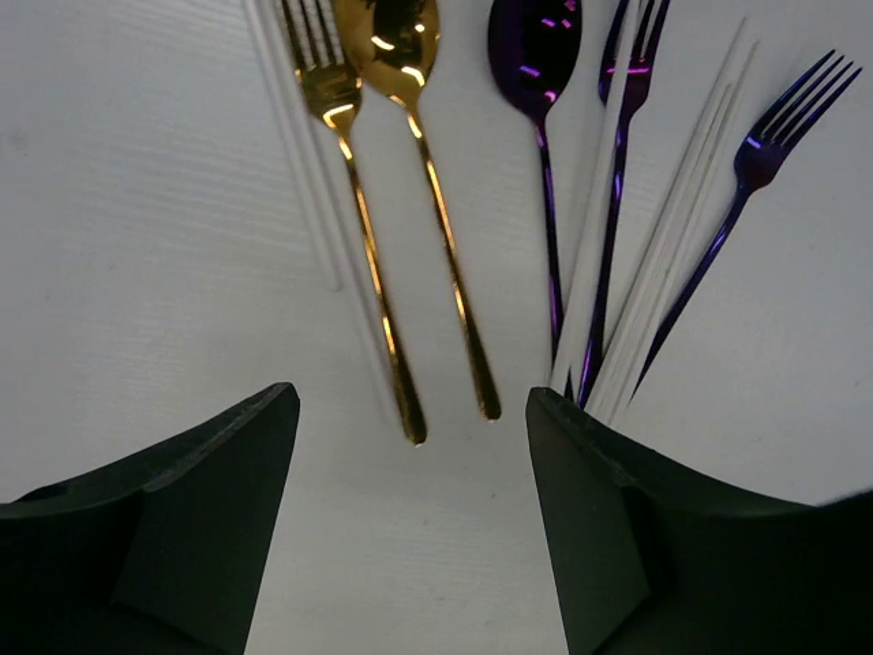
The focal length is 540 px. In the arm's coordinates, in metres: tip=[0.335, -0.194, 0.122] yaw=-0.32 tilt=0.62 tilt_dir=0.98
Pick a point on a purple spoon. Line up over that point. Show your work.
Purple spoon: at (543, 137)
Spot straight below the gripper: (378, 310)
Gap right in the image ≈ 0.073 m
Gap up in the image ≈ 0.077 m
Image right, in the arm's axes = (cos(yaw), sin(yaw)) = (cos(-0.32), sin(-0.32)) = (0.949, -0.315)
Image up, in the arm's axes = (-sin(yaw), cos(yaw)) = (0.315, 0.949)
Move = gap right × image right + gap up × image up = 0.073 × (0.949, -0.315) + 0.077 × (0.315, 0.949) = (0.094, 0.050) m
New position = tip + move = (0.335, -0.194) + (0.094, 0.050) = (0.429, -0.144) m
Length of the move = √(0.094² + 0.050²) = 0.106 m
Already lined up (within 0.02 m)? 0.106 ≥ 0.02, so no
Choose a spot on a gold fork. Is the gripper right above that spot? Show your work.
Gold fork: at (360, 219)
Spot straight below the gripper: (378, 310)
Gap right in the image ≈ -0.008 m
Gap up in the image ≈ 0.042 m
Image right, in the arm's axes = (cos(yaw), sin(yaw)) = (cos(-0.32), sin(-0.32)) = (0.949, -0.315)
Image up, in the arm's axes = (-sin(yaw), cos(yaw)) = (0.315, 0.949)
Move = gap right × image right + gap up × image up = -0.008 × (0.949, -0.315) + 0.042 × (0.315, 0.949) = (0.006, 0.042) m
New position = tip + move = (0.335, -0.194) + (0.006, 0.042) = (0.341, -0.152) m
Length of the move = √(0.006² + 0.042²) = 0.042 m
Lined up (within 0.02 m)? 0.042 ≥ 0.02, so no
